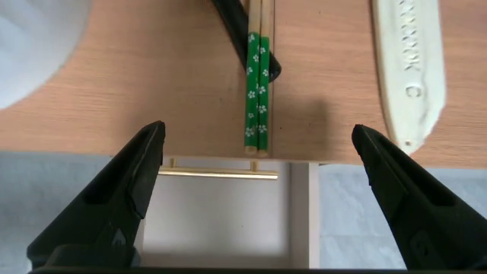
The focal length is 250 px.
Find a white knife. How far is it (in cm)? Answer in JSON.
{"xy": [409, 68], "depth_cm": 19.7}
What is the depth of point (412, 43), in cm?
20.1
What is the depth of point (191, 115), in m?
0.19
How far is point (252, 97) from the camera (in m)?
0.17
